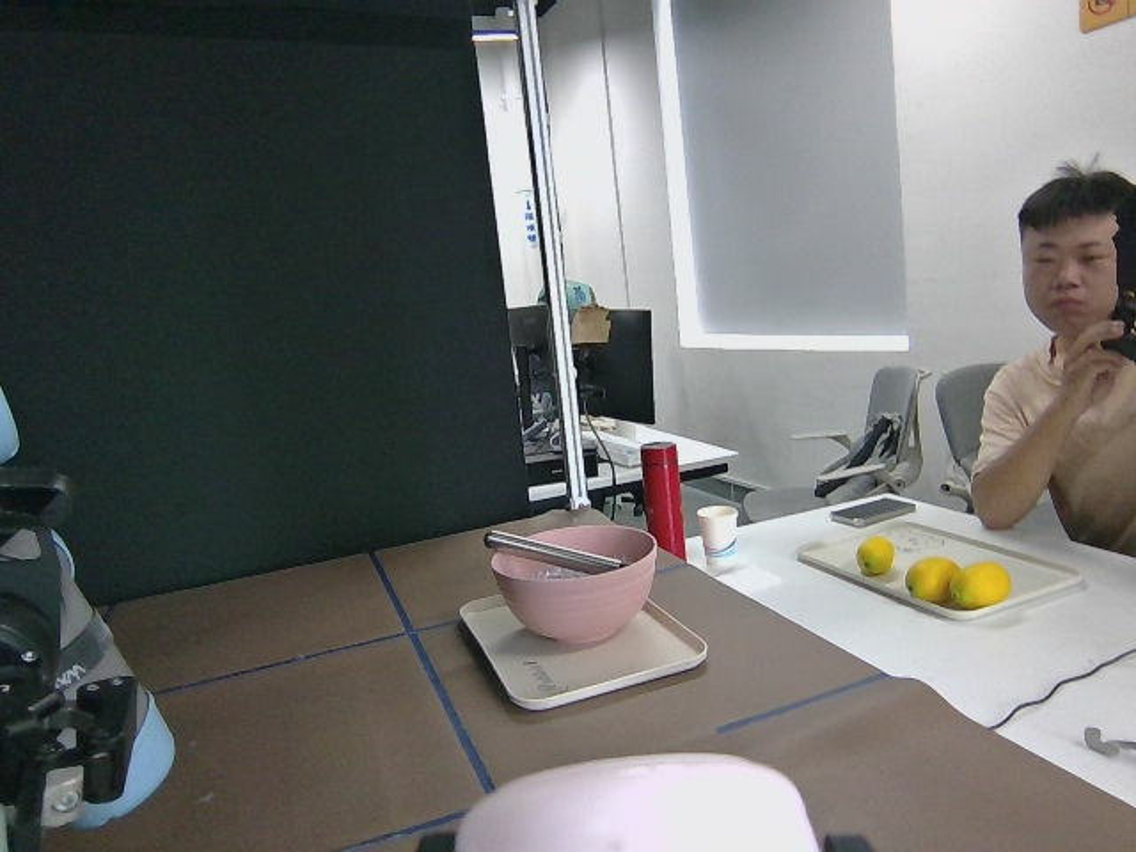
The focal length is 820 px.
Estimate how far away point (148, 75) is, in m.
1.224
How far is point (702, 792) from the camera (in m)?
0.121
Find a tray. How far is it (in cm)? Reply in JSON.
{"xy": [545, 673], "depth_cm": 87.5}
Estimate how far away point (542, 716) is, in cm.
79.4
